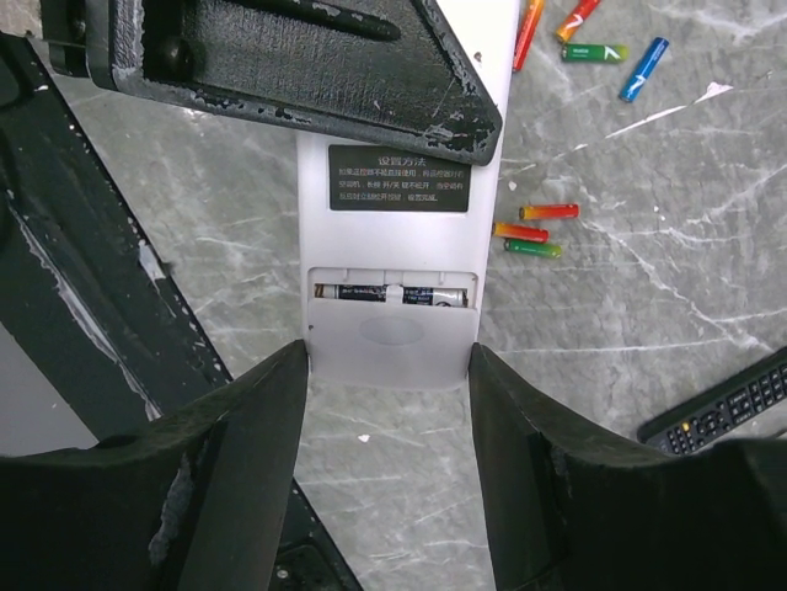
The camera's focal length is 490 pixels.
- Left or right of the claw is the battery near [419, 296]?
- Right.
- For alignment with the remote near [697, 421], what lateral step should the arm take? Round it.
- 28 centimeters to the right.
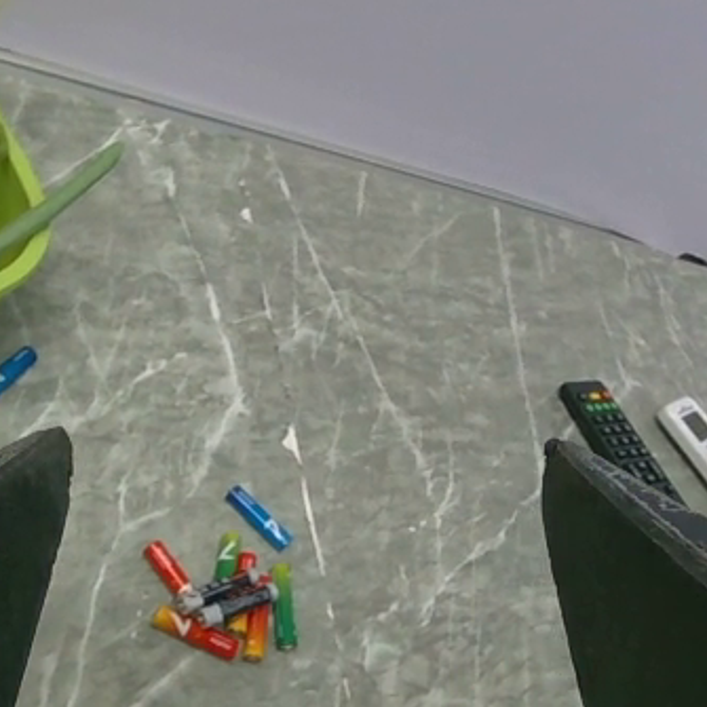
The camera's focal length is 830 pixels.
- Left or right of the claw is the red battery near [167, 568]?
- Left.
